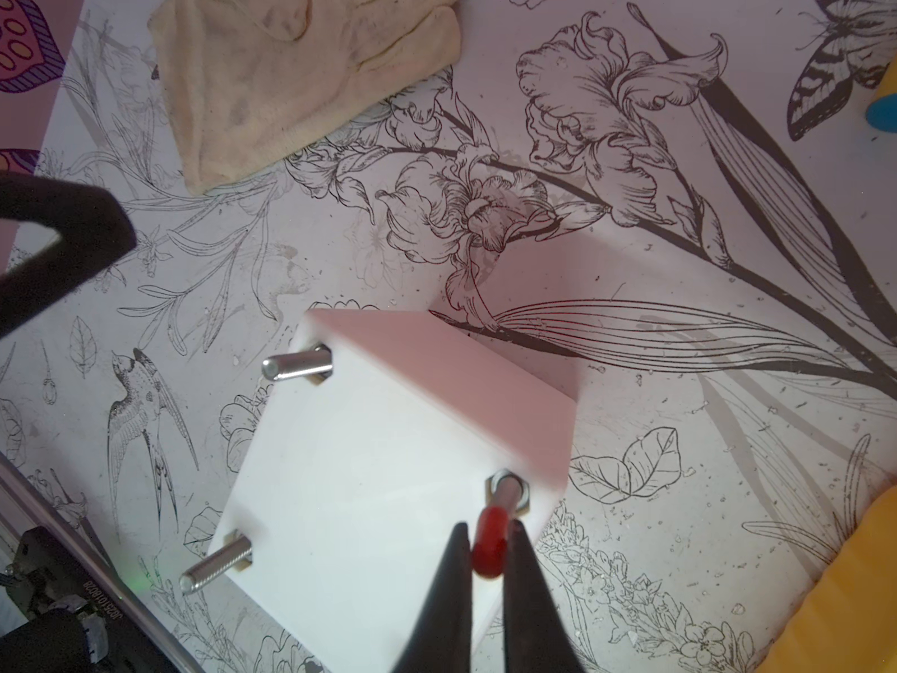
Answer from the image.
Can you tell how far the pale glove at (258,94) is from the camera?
about 0.265m
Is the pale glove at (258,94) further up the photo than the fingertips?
yes
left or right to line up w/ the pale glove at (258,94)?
left
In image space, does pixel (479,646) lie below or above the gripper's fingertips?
below
